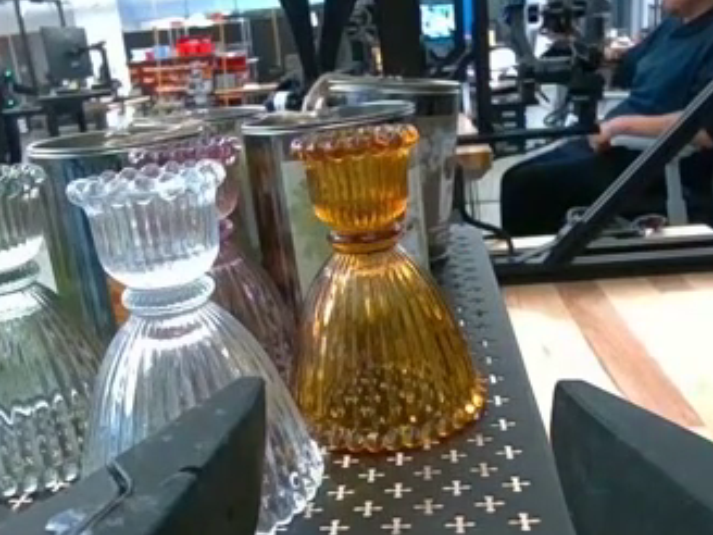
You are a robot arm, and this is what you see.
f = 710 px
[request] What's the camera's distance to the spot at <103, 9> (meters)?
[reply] Around 3.646 m.
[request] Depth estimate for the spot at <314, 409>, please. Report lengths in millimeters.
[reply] I'd say 215 mm.
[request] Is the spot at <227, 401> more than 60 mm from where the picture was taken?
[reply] yes
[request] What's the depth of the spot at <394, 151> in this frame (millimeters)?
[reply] It's roughly 206 mm from the lens.
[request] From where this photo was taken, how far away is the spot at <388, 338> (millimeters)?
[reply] The spot at <388, 338> sits about 211 mm away.
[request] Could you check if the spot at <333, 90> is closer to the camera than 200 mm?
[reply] no
